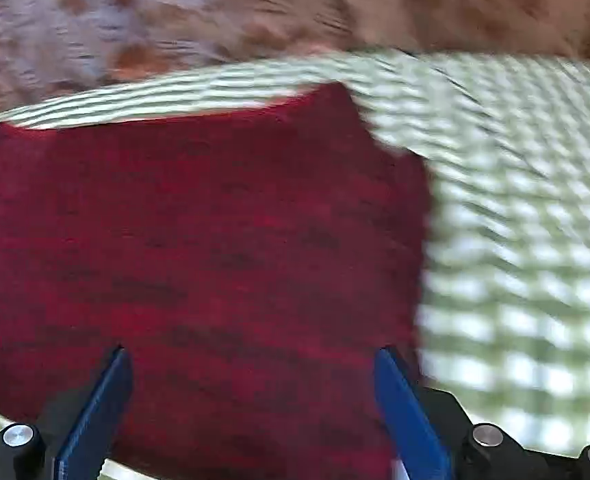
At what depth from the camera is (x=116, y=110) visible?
0.498m

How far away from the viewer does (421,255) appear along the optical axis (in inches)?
9.97

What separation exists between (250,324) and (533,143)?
29.4 centimetres

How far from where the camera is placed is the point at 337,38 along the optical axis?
0.525m

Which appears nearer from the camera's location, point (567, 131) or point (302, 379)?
point (302, 379)

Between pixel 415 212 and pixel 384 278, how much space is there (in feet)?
0.210

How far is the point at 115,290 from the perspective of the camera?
249 millimetres

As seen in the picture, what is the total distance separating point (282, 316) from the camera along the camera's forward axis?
22.2 centimetres

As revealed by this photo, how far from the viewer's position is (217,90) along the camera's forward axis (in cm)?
48.0

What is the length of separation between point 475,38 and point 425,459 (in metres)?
0.544

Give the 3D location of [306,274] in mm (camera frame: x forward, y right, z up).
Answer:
(238, 6, -20)

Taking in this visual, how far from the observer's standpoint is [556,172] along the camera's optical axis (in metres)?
0.302

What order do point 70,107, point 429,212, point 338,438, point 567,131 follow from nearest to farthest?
point 338,438, point 429,212, point 567,131, point 70,107

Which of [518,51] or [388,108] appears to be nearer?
[388,108]

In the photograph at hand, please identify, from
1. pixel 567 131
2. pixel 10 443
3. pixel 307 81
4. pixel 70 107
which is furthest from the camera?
pixel 70 107

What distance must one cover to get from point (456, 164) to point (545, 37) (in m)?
0.323

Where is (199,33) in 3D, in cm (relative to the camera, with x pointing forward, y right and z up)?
(54.1, -13.0, 29.5)

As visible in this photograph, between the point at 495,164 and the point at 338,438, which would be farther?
the point at 495,164

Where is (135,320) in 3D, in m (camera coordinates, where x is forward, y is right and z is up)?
(0.232, -0.092, -0.047)

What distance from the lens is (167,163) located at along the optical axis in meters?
0.325

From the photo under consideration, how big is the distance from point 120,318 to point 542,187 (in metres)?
0.317

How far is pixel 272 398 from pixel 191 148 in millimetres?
216

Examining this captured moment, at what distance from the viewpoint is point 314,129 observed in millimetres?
320
